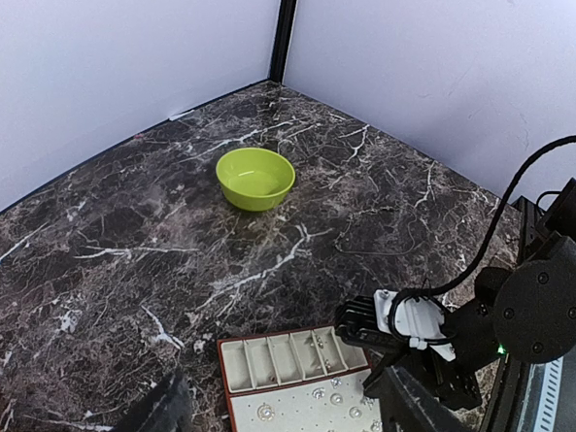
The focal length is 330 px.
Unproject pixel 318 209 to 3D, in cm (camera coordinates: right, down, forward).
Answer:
(4.6, -1.0, 51.3)

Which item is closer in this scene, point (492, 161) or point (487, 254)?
point (487, 254)

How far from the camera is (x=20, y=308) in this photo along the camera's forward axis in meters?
0.305

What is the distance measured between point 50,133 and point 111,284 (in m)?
0.291

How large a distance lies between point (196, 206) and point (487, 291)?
391 mm

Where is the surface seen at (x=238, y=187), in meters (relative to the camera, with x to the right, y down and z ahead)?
(-0.075, -0.043, 0.501)

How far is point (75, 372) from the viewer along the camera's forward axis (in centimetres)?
27.6

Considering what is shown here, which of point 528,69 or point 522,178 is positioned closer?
point 528,69

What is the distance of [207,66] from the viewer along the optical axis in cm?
67.3

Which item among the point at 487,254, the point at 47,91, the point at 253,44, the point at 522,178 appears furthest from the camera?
the point at 253,44

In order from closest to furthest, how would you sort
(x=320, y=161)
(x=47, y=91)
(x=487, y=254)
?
(x=47, y=91) < (x=487, y=254) < (x=320, y=161)

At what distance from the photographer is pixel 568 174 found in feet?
1.866

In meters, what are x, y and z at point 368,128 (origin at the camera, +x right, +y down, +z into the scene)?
(0.185, -0.200, 0.733)

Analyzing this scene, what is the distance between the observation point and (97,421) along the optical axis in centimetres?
24.8

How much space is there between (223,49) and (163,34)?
7.15 inches

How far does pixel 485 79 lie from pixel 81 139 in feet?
2.668

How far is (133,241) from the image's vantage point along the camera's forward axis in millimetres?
411

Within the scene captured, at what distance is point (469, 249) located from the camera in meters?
0.509

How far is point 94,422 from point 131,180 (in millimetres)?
364

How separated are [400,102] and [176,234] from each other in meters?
0.608

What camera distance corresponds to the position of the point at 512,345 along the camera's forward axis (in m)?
0.148

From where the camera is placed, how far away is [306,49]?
2.674ft

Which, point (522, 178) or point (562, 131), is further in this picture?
point (522, 178)
